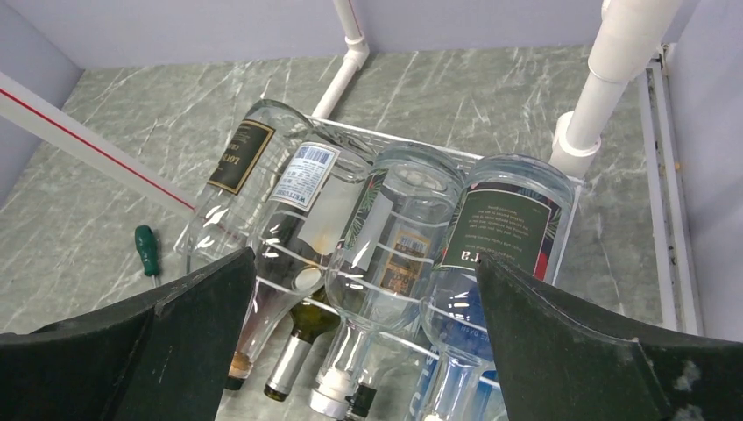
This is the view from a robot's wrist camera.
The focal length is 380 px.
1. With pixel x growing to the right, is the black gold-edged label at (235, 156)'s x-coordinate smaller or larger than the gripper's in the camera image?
smaller
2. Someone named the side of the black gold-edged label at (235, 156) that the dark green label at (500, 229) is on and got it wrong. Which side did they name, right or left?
left
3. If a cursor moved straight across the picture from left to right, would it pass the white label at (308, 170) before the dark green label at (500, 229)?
yes
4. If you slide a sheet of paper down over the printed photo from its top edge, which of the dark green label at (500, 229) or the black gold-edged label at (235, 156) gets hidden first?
the black gold-edged label
